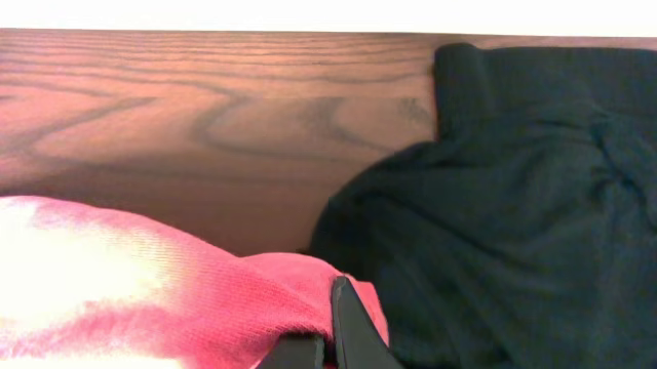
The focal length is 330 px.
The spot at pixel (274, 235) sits 24.4 centimetres from the camera.
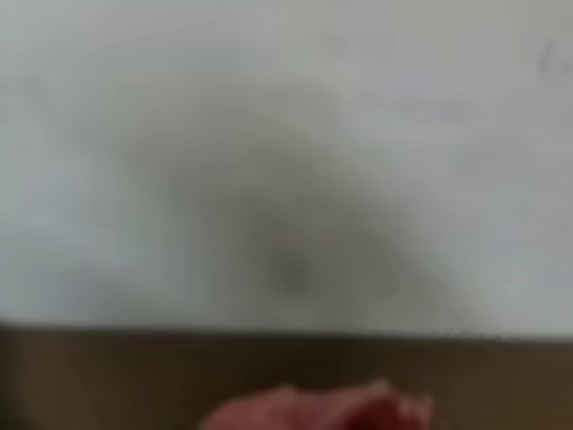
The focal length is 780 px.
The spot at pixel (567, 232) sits 31.8 centimetres from the camera.
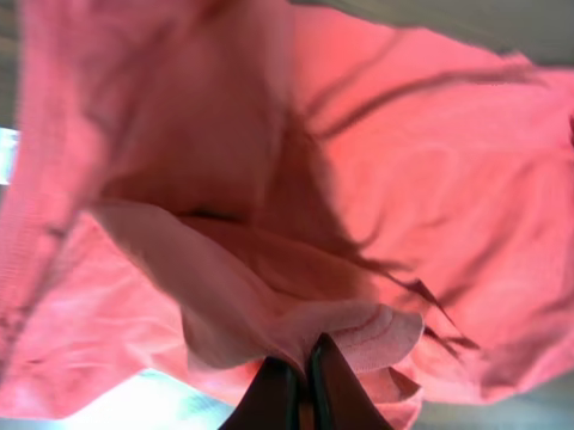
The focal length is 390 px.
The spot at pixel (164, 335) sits 24.4 centimetres from the camera.
